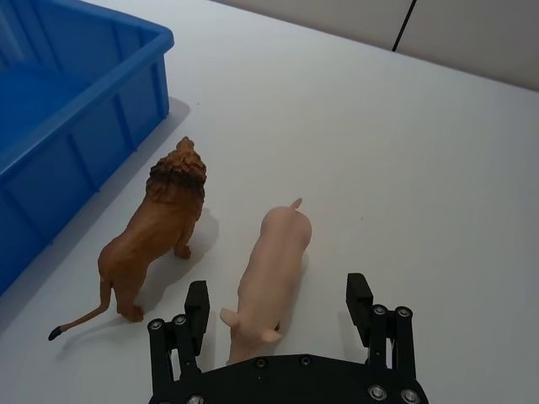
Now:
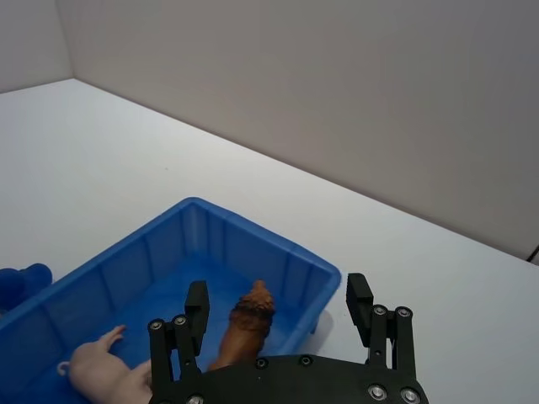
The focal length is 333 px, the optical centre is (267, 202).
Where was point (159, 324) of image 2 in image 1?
on the gripper
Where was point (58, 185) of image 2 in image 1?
out of view
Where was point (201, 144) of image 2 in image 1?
out of view
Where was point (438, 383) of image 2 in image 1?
[291, 140]
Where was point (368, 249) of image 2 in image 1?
[232, 49]
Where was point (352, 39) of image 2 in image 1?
out of view
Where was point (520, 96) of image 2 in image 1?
out of view
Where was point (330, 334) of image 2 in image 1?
[184, 117]
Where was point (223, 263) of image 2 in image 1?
[59, 69]
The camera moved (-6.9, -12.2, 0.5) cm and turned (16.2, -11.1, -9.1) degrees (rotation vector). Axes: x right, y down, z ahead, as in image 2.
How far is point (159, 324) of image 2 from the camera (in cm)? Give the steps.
Match in image 1: it moves with the camera, so can't triangulate
Depth by eye ≈ 14.6 cm
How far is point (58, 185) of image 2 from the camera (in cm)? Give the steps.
Match in image 1: out of view, so can't triangulate
Depth by eye ≈ 46.8 cm
